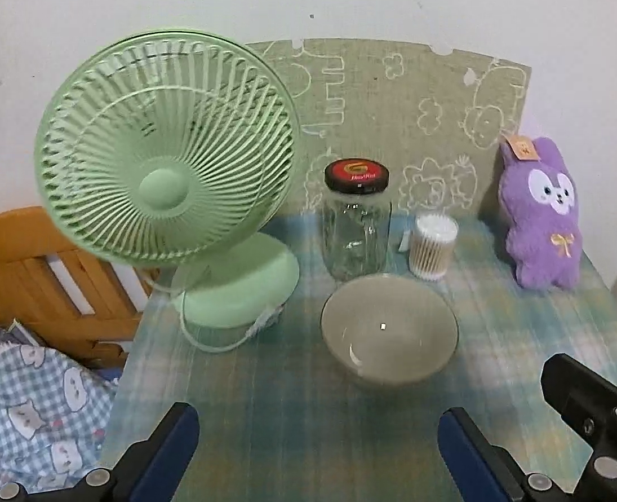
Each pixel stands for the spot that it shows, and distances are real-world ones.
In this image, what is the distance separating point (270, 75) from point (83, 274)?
556 millimetres

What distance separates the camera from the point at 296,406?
31.0cm

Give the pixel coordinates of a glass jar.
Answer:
(356,228)

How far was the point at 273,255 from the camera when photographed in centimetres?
45.9

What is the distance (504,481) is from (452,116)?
470 millimetres

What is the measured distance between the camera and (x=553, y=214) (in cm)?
38.2

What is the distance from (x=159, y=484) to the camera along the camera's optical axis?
7.0 centimetres

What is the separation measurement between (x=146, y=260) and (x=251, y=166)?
122mm

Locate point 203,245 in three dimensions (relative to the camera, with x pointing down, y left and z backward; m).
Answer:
(-0.007, 0.089, -0.287)

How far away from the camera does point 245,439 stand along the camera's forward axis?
28.5 centimetres

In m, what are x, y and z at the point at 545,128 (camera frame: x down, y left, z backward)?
(-0.207, -0.355, -0.420)

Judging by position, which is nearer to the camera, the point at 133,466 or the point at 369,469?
the point at 133,466

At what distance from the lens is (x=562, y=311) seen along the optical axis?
14.90 inches

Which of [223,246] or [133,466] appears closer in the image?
[133,466]

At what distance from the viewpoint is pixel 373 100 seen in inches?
16.76

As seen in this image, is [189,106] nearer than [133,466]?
No

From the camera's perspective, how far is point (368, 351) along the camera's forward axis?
13.15 inches

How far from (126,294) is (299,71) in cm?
52.2
